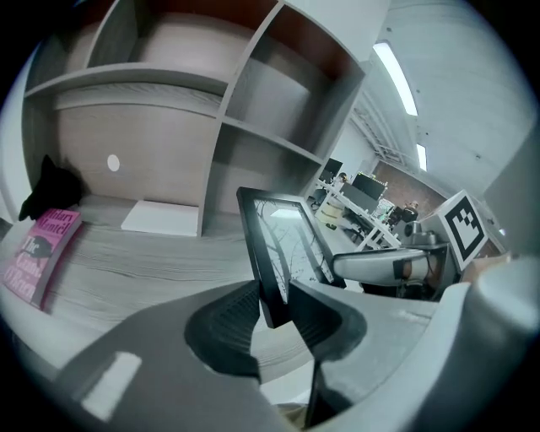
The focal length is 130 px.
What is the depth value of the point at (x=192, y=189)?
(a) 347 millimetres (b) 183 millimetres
a
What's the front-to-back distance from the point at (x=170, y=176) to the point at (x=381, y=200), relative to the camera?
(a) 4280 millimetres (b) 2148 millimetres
b
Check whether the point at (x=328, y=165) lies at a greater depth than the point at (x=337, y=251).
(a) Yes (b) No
a
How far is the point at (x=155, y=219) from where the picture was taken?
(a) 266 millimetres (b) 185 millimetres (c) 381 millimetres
a
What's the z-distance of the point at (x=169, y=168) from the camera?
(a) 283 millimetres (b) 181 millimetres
a
